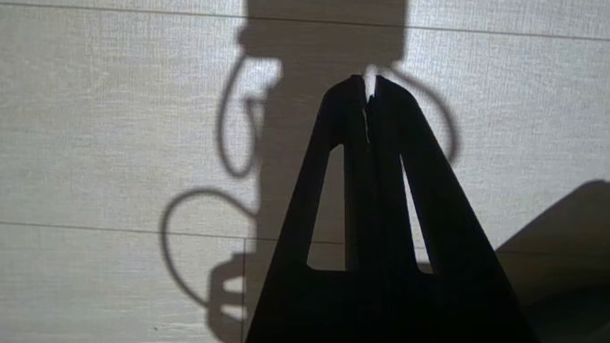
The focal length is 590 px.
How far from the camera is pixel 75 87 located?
50.3cm

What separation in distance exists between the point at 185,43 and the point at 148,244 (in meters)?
0.187

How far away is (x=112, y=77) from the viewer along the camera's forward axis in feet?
1.640

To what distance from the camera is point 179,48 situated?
491mm

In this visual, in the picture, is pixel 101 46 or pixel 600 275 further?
pixel 600 275

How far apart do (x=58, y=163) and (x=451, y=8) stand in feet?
1.202

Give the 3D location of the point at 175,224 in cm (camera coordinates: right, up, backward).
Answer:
(-11.7, -4.7, -54.0)

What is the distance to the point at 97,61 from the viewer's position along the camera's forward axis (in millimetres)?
496

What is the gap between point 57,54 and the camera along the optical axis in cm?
49.5

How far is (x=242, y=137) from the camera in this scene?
514mm

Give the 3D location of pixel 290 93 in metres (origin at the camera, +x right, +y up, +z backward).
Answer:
(-0.012, 0.067, -0.501)

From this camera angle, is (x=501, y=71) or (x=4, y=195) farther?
(x=4, y=195)

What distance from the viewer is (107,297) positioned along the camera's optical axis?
1.859 ft

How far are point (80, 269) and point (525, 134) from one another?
42.1 cm

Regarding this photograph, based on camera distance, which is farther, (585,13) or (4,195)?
(4,195)

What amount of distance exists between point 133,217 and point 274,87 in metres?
0.177

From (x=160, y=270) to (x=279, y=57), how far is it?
0.744 ft

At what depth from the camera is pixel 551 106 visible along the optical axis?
0.499 metres

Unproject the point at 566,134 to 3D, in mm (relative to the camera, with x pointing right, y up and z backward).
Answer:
(228, 32, -506)

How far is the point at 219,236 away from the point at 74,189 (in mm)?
136

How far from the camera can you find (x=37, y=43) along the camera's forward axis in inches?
19.40
